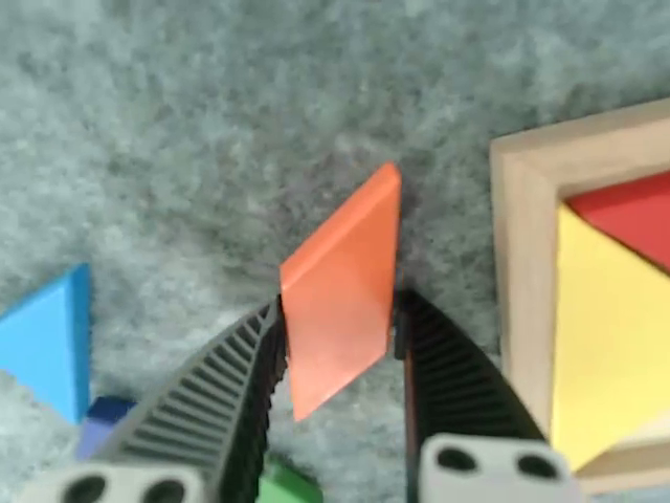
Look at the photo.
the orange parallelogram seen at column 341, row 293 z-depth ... 103 mm
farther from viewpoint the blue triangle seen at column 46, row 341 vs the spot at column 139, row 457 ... the blue triangle seen at column 46, row 341
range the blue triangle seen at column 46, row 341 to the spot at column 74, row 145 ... 49 mm
